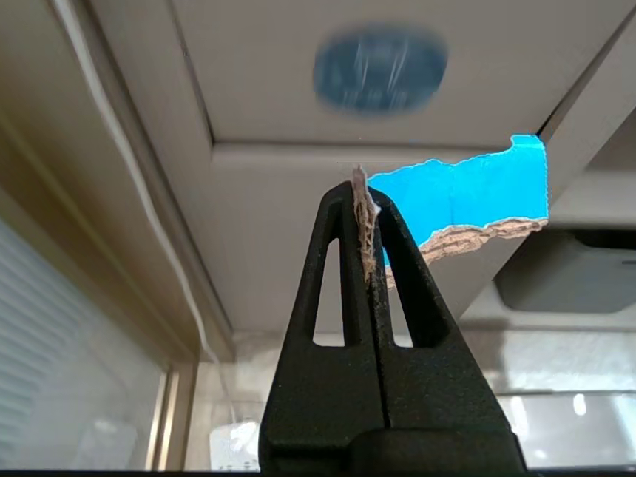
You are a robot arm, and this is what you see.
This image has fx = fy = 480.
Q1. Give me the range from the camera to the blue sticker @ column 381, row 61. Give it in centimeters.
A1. 36 cm.

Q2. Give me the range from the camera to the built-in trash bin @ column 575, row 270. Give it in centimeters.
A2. 71 cm.

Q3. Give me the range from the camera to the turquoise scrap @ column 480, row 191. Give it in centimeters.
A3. 13 cm.

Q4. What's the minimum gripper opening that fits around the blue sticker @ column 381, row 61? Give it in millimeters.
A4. I'd put it at 99 mm.

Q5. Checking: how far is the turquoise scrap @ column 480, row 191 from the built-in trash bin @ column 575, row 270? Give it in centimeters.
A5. 67 cm or so.

